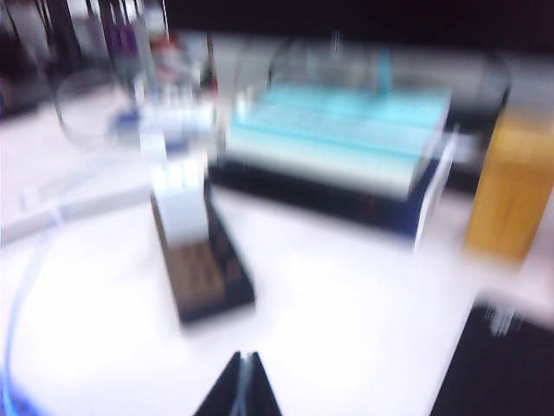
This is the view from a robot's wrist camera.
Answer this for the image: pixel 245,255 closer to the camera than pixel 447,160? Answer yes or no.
Yes.
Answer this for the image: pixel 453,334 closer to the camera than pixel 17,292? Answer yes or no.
Yes.
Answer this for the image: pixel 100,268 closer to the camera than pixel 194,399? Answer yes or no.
No.
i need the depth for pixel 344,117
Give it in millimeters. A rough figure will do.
495mm.
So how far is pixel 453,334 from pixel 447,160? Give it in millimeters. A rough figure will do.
239mm.
